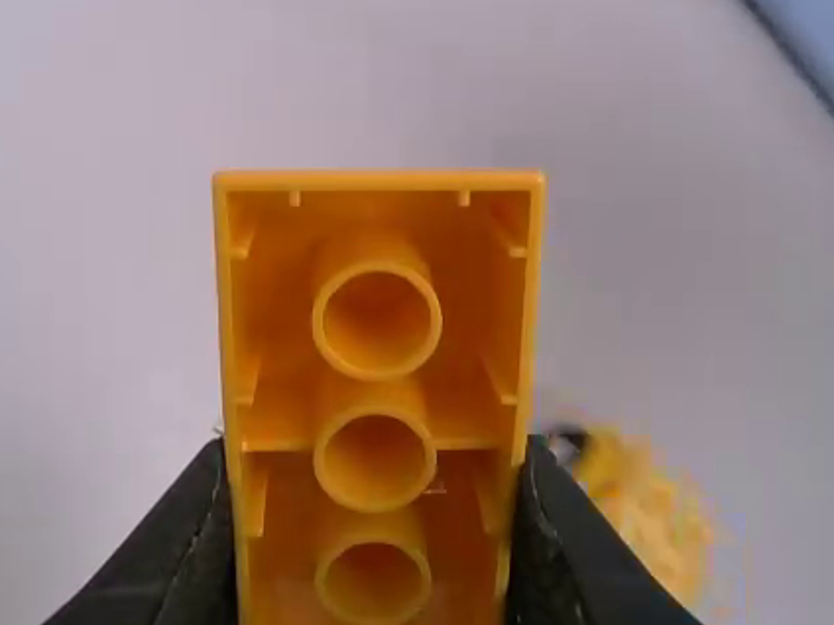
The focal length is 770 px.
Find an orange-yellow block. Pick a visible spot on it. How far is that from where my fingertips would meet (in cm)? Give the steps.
Where the fingertips would meet: at (357, 484), depth ≈ 9.5 cm
Orange-yellow block: at (378, 291), depth ≈ 8.4 cm
Ahead = object depth - fingertip depth = 8.4 - 9.5 = -1.1 cm
Right of the fingertips ≈ 0.2 cm
Down from the fingertips ≈ -2.5 cm
Distance = sqrt(ahead^2 + right^2 + down^2) = sqrt((-1.1)^2 + 0.2^2 + (-2.5)^2) = 2.7 cm
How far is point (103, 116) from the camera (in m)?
0.24
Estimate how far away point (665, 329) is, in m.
0.33
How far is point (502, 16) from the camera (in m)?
0.35
